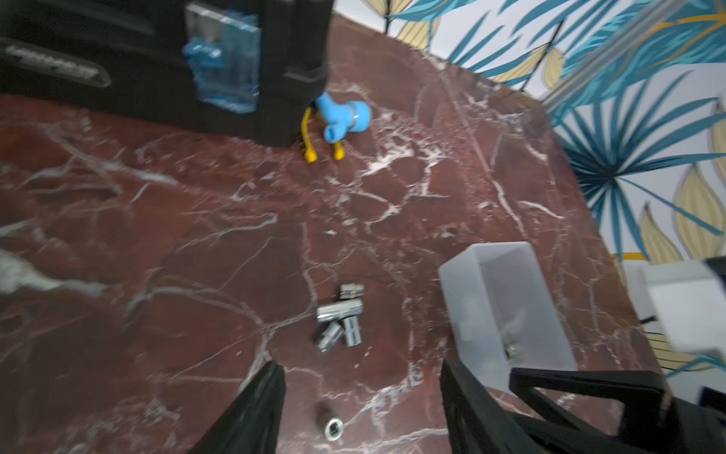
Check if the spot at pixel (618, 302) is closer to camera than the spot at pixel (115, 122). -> No
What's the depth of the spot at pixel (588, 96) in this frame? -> 66.5 cm
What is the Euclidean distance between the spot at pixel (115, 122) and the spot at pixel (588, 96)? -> 96.4 cm
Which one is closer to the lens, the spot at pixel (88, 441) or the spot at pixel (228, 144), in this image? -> The spot at pixel (88, 441)
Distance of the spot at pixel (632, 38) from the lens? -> 58.6 cm
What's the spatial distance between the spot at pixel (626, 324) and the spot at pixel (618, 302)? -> 3.7 cm
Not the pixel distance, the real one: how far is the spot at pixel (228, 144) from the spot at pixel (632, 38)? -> 89.3 cm
